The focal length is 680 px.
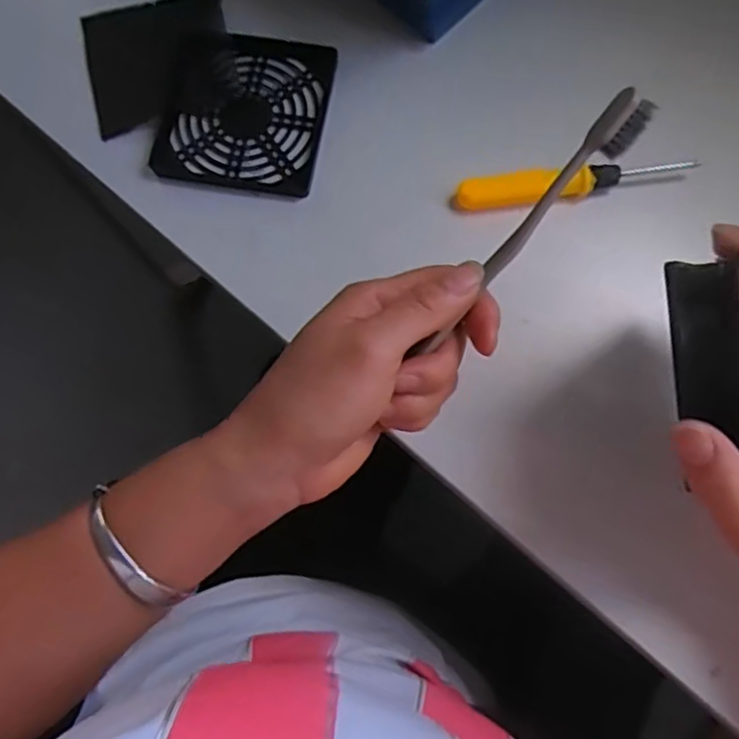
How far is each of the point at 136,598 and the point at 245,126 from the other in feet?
0.918

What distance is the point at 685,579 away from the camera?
0.343 m

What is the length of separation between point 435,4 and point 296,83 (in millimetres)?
93

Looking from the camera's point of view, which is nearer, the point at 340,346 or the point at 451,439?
the point at 340,346

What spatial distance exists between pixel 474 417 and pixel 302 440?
5.52 inches

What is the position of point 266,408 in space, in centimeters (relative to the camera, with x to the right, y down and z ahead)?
(-4.1, 1.6, 26.9)

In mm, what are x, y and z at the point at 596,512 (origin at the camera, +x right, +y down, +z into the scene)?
(121, 76, 361)

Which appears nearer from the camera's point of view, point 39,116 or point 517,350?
point 517,350

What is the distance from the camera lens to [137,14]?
0.416m

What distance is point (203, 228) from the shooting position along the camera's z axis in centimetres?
39.7

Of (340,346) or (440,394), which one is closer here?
(340,346)

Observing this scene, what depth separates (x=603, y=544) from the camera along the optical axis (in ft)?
1.173

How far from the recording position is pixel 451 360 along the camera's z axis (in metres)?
0.289

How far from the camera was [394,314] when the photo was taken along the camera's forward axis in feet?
0.872

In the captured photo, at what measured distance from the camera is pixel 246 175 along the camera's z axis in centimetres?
40.5

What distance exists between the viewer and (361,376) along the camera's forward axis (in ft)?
0.861

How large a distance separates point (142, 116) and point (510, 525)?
1.054 feet

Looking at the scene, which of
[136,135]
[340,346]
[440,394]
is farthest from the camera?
[136,135]

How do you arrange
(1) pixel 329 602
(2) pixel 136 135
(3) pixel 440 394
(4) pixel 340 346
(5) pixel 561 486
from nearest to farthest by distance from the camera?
(4) pixel 340 346, (3) pixel 440 394, (5) pixel 561 486, (2) pixel 136 135, (1) pixel 329 602

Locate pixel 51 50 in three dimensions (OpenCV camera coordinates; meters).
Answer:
(-0.219, -0.220, 0.467)

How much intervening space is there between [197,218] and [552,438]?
0.787 feet

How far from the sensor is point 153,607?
0.289 meters

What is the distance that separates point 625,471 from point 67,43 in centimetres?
46.2
